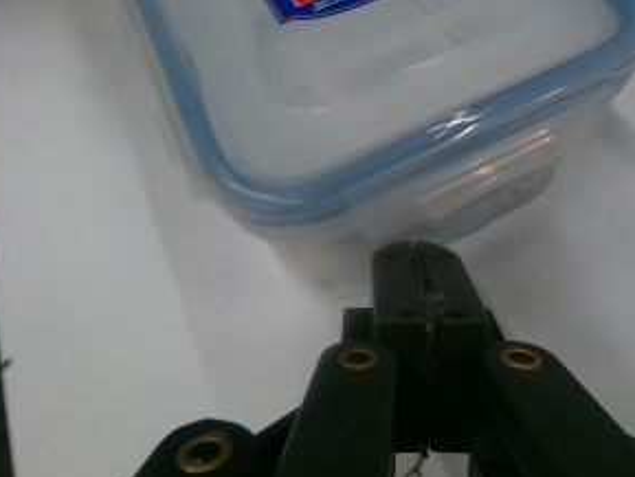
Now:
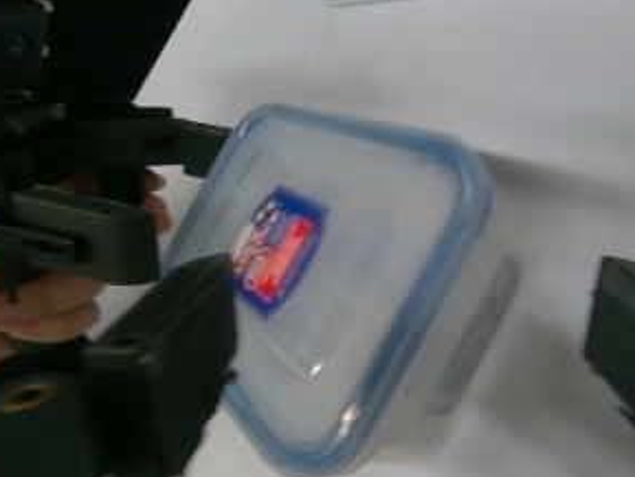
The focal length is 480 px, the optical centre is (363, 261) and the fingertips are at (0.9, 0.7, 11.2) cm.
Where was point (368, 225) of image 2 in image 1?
[482, 2]
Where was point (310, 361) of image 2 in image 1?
[318, 96]
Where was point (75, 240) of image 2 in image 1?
out of view
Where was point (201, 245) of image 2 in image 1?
out of view
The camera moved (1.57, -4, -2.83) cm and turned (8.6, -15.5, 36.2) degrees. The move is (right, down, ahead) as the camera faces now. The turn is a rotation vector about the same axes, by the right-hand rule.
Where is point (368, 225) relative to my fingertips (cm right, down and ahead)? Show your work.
Match in image 1: (482, 2)
Lens distortion: small
With the camera's turn undone = (482, 2) rotated by (-8.6, 15.5, -36.2) degrees = (449, 15)
Parallax in y = 15 - 225 = -210 px
Pixels from centre = 15 - 261 = -246 px
Depth = (focal length * move down - pixels from centre * move ahead) / parallax = (480 * (-4) - (-246) * (-2.83)) / (-210) = (-1920 - 696.18) / (-210) = -2616.18 / (-210) = 12.5 cm
Right of the camera = (x - centre x) * depth / focal length = (368 - 363) * 12.5 / 480 = 0.1 cm
Down from the camera = (y - centre y) * depth / focal length = (225 - 261) * 12.5 / 480 = -0.9 cm
From the fingertips = (right, down, depth) - fingertips = (0.1, -0.9, 12.5) - (0.9, 0.7, 11.2) = (-0.8, -1.6, 1.3) cm
Between the fingers? no
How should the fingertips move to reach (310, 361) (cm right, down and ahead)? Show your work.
Match in image 1: (318, 96)
Lens distortion: small
With the camera's turn undone = (318, 96) rotated by (-8.6, 15.5, -36.2) degrees = (376, 187)
Parallax in y = 187 - 361 = -174 px
Pixels from centre = 187 - 261 = -74 px
Depth = (focal length * move down - pixels from centre * move ahead) / parallax = (480 * (-4) - (-74) * (-2.83)) / (-174) = (-1920 - 209.42) / (-174) = -2129.42 / (-174) = 12.2 cm
Right of the camera = (x - centre x) * depth / focal length = (310 - 363) * 12.2 / 480 = -1.3 cm
Down from the camera = (y - centre y) * depth / focal length = (361 - 261) * 12.2 / 480 = 2.5 cm
From the fingertips = (right, down, depth) - fingertips = (-1.3, 2.5, 12.2) - (0.9, 0.7, 11.2) = (-2.2, 1.8, 1.0) cm
Between the fingers? no
